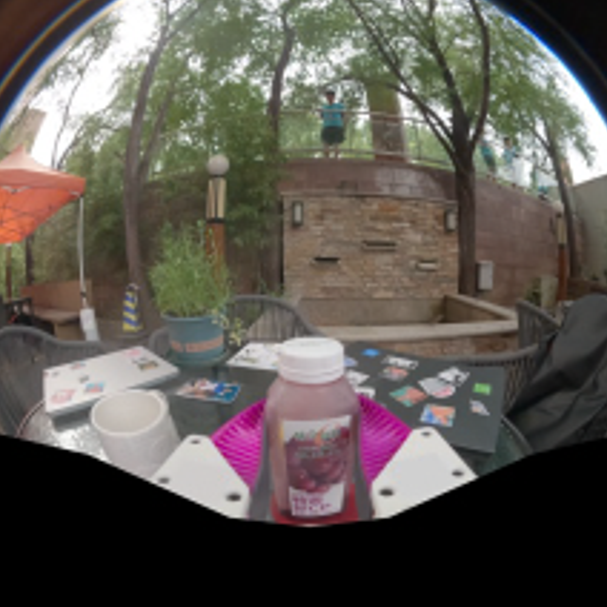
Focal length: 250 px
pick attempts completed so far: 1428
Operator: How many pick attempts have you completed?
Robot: I have completed 1428 pick attempts so far.
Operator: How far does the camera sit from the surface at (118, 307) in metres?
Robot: 2.65 meters
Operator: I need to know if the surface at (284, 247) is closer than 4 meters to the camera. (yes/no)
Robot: yes
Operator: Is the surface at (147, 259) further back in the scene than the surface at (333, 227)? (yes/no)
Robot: no
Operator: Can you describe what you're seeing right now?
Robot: I see a bottle of pinkish-purple drink held over an outdoor table with a mug, a potted plant and sticker-covered items, with a stone wall and trees behind.
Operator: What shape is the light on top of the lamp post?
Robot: Round, like a ball
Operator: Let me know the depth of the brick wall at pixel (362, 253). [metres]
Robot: 3.07 meters
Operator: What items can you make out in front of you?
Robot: Bottle, pink dish, mug, potted plant, stickers, chairs, table
